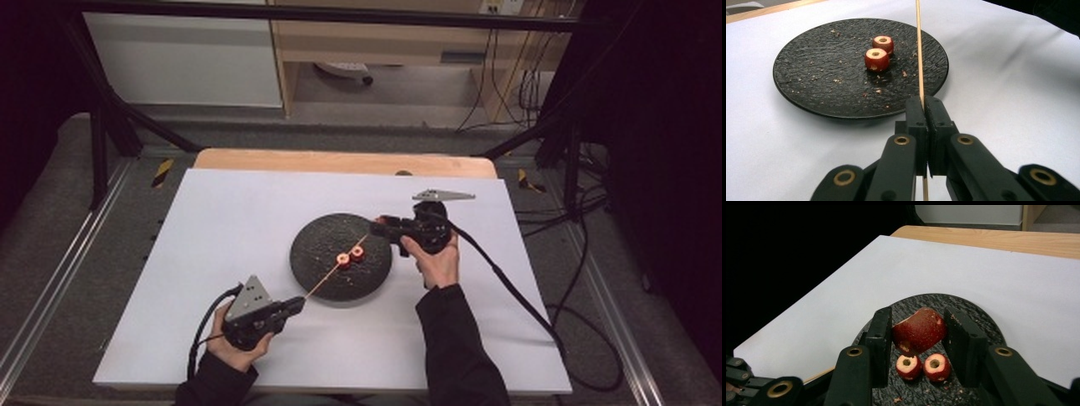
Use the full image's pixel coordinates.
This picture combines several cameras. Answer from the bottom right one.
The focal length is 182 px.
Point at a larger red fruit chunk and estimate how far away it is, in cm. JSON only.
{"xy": [918, 331], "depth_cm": 8.8}
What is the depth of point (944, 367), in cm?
19.7
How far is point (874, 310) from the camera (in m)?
0.35
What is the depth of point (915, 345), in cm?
8.9
